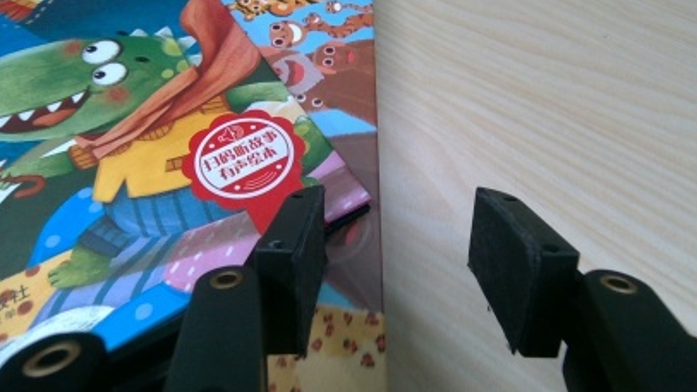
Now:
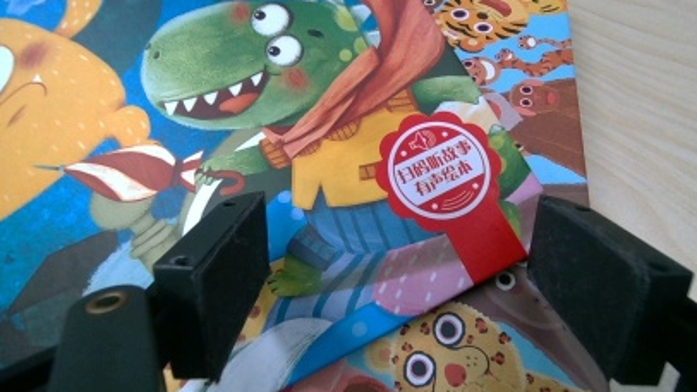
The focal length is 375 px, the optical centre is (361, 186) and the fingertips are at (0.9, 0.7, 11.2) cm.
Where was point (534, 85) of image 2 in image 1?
[337, 45]
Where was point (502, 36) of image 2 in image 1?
[310, 1]
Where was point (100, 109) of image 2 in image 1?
out of view
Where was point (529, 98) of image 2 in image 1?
[331, 58]
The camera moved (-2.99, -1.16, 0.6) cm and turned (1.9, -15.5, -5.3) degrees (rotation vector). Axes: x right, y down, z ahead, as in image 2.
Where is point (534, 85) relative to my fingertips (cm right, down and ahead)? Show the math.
In image 1: (337, 45)
Lens distortion: small
Without the rotation = (337, 45) rotated by (-1.9, 15.5, 5.3) degrees = (452, 59)
Parallax in x = 452 − 534 = -82 px
Pixels from centre = 452 − 361 = 91 px
Depth = (focal length × move right − pixels from centre × move ahead) ÷ parallax = (375 × (-2.99) − 91 × 0.6) ÷ (-82) = (-1121.25 − 54.6) ÷ (-82) = -1175.85 ÷ (-82) = 14.3 cm
Right of the camera = (x − centre x) × depth ÷ focal length = (534 − 361) × 14.3 ÷ 375 = 6.6 cm
Down from the camera = (y − centre y) × depth ÷ focal length = (85 − 186) × 14.3 ÷ 375 = -3.9 cm
From the fingertips = (right, down, depth) − fingertips = (6.6, -3.9, 14.3) − (0.9, 0.7, 11.2) = (5.7, -4.6, 3.1) cm
Would the fingertips close on that exact spot? no
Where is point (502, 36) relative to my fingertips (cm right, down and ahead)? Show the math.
In image 1: (310, 1)
Lens distortion: small
Without the rotation = (310, 1) rotated by (-1.9, 15.5, 5.3) degrees = (429, 16)
Parallax in x = 429 − 502 = -73 px
Pixels from centre = 429 − 361 = 68 px
Depth = (focal length × move right − pixels from centre × move ahead) ÷ parallax = (375 × (-2.99) − 68 × 0.6) ÷ (-73) = (-1121.25 − 40.8) ÷ (-73) = -1162.05 ÷ (-73) = 15.9 cm
Right of the camera = (x − centre x) × depth ÷ focal length = (502 − 361) × 15.9 ÷ 375 = 6.0 cm
Down from the camera = (y − centre y) × depth ÷ focal length = (36 − 186) × 15.9 ÷ 375 = -6.4 cm
From the fingertips = (right, down, depth) − fingertips = (6.0, -6.4, 15.9) − (0.9, 0.7, 11.2) = (5.1, -7.1, 4.7) cm
Would the fingertips close on that exact spot? no
